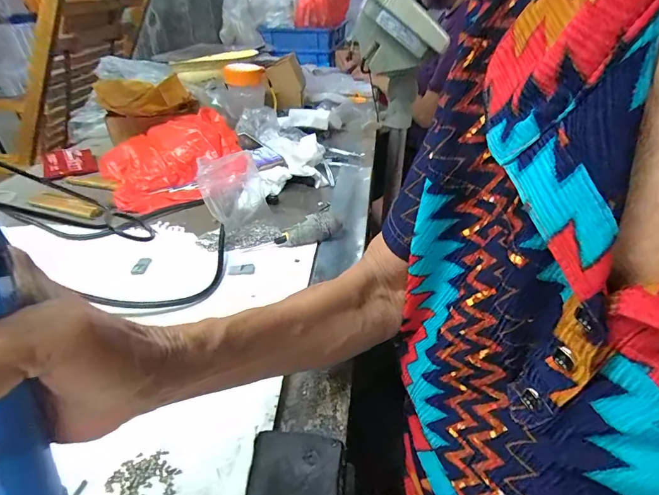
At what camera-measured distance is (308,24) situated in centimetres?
144.9

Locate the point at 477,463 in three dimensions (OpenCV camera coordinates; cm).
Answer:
(8.9, 13.0, 23.3)

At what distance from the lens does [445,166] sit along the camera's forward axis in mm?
224

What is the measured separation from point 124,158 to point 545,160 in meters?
0.671

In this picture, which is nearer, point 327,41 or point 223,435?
point 223,435

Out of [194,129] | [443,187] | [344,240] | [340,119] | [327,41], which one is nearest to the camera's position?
[443,187]

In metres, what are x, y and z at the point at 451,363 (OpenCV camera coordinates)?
(0.078, 0.074, 0.246)

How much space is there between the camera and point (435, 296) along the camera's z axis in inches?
10.98

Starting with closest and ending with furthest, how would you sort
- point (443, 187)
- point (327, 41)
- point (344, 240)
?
point (443, 187), point (344, 240), point (327, 41)

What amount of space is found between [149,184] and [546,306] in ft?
1.880

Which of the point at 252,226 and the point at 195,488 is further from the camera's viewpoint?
the point at 252,226

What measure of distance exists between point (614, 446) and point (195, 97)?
0.859 m

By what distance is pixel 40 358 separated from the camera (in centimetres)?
11.5

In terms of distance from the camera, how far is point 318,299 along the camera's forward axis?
0.259 metres

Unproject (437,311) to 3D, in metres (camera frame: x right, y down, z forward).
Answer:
(0.078, 0.046, 0.281)

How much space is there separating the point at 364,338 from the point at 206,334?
0.134 m

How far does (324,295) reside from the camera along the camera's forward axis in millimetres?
263

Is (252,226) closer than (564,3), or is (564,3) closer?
(564,3)

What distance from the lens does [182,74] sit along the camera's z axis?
85.4 cm

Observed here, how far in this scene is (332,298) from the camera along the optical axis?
10.51 inches

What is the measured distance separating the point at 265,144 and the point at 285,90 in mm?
286

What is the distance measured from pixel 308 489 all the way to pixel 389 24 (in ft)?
2.110

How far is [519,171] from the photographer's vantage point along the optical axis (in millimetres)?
166
